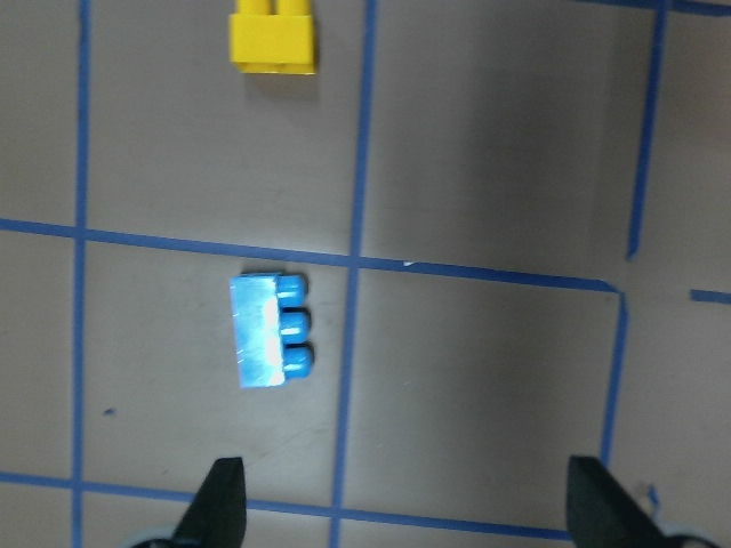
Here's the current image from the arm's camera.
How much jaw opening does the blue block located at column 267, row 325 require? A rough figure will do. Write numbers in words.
six centimetres

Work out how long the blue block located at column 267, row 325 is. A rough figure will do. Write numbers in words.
nine centimetres

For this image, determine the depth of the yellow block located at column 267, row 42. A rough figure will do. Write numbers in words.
forty-one centimetres

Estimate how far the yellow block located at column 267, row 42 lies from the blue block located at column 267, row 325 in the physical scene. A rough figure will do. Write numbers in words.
twenty-three centimetres

